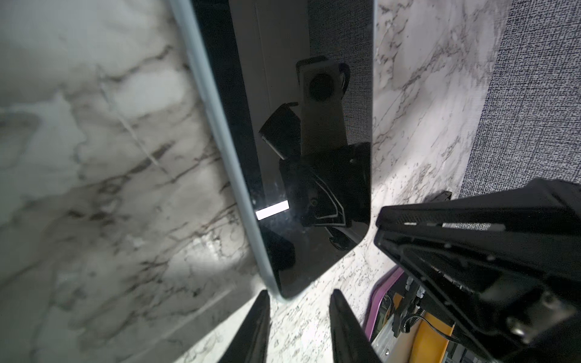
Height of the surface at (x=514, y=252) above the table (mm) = 79
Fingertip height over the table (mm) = 18
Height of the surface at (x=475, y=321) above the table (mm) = 77
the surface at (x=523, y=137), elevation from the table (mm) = 71
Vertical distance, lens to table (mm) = 70
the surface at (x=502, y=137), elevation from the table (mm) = 39
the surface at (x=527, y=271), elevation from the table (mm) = 84
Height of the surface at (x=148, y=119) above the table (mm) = 0
